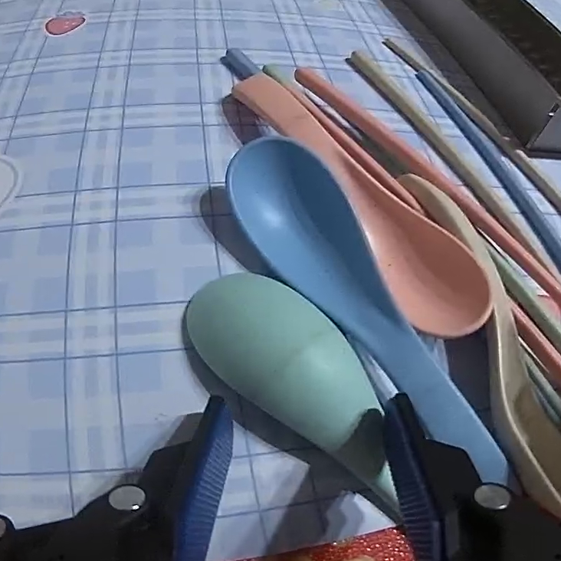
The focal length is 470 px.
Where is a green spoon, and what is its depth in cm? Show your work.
Position in the image: (278, 362)
Opposite edges: (283, 423), (348, 343)
Size in the image = √((348 − 283)² + (423 − 343)²) = 103 px
Physical size ≈ 2.8 cm
Distance from the camera = focal length × physical size / size in the image = 470 × 2.8 / 103 = 12.8 cm
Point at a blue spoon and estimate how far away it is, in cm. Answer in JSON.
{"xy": [310, 239], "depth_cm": 15.9}
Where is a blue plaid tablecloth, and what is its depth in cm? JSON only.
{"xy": [2, 124], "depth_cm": 16.7}
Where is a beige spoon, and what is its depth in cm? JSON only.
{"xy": [510, 369], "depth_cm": 15.1}
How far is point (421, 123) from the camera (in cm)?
22.1
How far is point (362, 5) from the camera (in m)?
0.293
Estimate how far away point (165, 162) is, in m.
0.175
